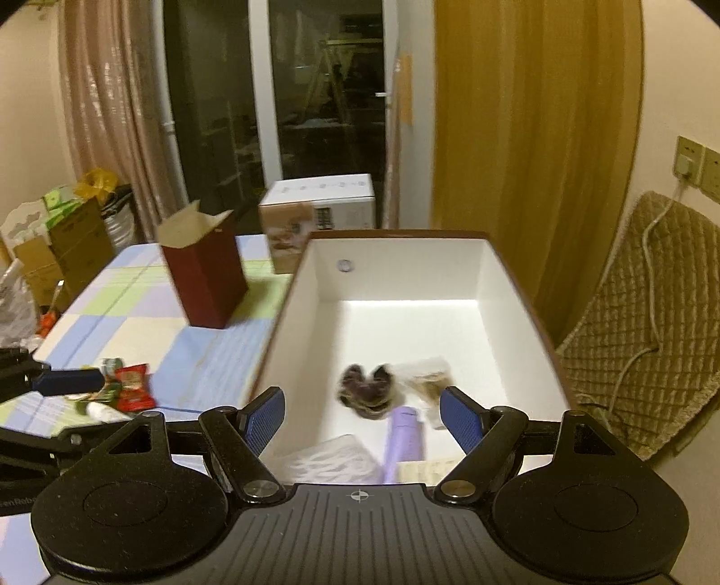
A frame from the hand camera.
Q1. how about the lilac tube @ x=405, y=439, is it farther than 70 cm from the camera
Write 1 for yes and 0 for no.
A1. 0

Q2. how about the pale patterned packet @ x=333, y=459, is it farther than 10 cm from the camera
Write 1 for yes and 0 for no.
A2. 1

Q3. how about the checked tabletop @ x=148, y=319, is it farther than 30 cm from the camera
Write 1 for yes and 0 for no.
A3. 1

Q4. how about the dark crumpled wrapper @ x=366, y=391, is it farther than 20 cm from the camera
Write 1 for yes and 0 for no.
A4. 1

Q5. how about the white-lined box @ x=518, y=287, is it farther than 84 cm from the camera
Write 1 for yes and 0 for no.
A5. 0

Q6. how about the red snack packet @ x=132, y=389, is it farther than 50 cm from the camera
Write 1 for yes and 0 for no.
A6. 0

